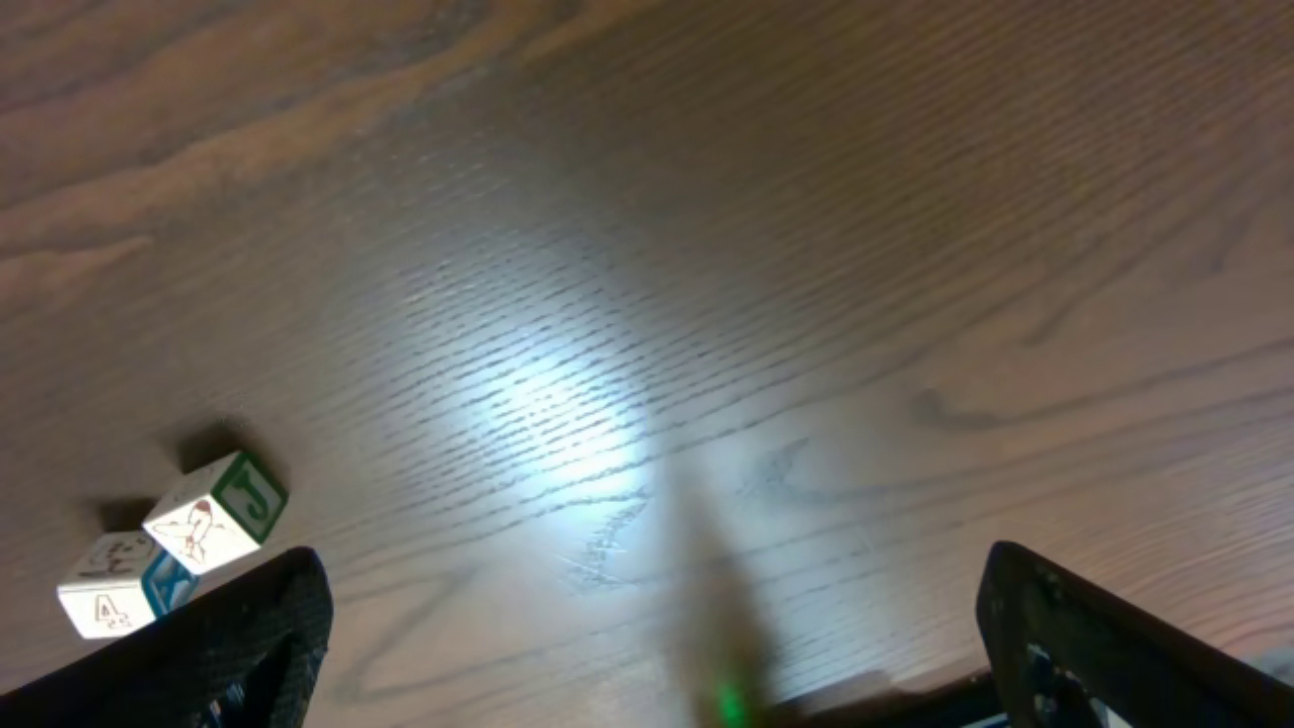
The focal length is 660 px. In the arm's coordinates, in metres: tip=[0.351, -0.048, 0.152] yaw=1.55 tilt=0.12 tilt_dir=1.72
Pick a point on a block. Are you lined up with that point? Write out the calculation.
Block: at (213, 518)
Where the gripper would land: (592, 280)
Gap right in the image ≈ -0.143 m
Gap up in the image ≈ -0.081 m
Image right, in the arm's axes = (cos(yaw), sin(yaw)) = (cos(1.55), sin(1.55)) = (0.021, 1.000)
Image up, in the arm's axes = (-sin(yaw), cos(yaw)) = (-1.000, 0.021)
Move = gap right × image right + gap up × image up = -0.143 × (0.021, 1.000) + (-0.081) × (-1.000, 0.021) = (0.078, -0.145) m
New position = tip + move = (0.351, -0.048) + (0.078, -0.145) = (0.429, -0.193) m
Distance to move = √(0.078² + (-0.145)²) = 0.165 m
Lined up (within 0.02 m)? 0.165 ≥ 0.02, so no
